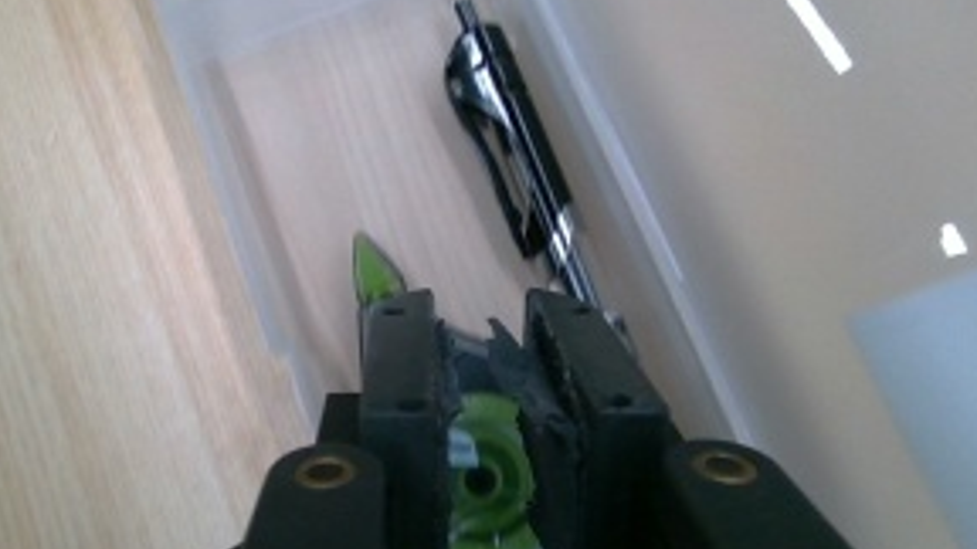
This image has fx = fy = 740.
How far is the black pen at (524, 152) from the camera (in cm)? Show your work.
Actual size ≈ 1.3 cm
Opposite edges: (488, 168), (548, 143)
Size in pixels = √((548 − 488)² + (168 − 143)²) = 65 px
Depth = focal length × actual size / size in pixels = 740 × 1.3 / 65 = 14.8 cm
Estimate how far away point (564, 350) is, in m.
0.086
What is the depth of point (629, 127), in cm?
15.8
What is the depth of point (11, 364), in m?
0.155
